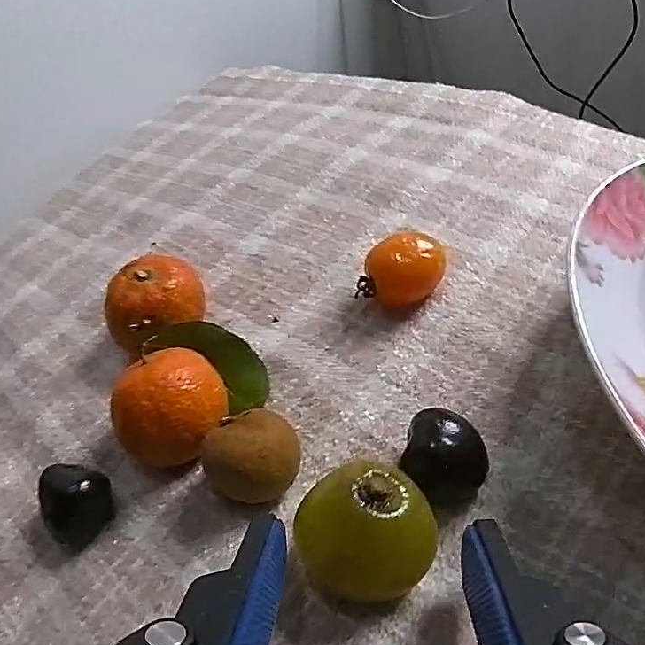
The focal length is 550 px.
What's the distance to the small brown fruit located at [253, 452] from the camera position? 14.0 cm.
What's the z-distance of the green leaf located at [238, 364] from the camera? 17.4 cm.
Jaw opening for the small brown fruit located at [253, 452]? 2.7 cm.
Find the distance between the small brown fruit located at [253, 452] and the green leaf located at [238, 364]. 4.4 cm.
